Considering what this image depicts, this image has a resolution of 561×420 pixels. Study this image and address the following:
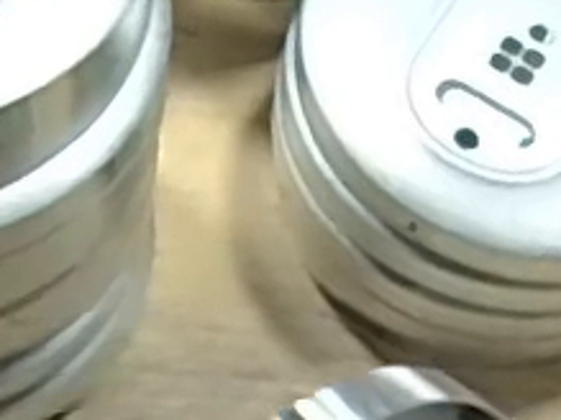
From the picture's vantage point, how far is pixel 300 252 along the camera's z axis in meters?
0.469

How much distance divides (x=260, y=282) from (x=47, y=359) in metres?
0.086

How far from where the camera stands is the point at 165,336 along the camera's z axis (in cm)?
45.0

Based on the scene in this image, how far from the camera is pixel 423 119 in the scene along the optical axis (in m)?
0.403

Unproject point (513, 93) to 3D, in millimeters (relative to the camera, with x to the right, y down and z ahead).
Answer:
(66, -33, 410)

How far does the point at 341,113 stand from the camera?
0.407 metres

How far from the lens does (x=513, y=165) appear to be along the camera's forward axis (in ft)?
1.306

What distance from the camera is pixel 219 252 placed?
467 mm

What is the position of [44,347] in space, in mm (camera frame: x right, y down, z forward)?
(-66, 38, 401)

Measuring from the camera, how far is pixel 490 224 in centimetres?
39.0

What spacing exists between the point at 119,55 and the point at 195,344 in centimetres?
12.5

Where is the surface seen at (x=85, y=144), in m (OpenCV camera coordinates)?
(-0.047, -0.016, 0.348)

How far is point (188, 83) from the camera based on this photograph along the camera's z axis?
0.501 meters

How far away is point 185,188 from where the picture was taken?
1.571 ft
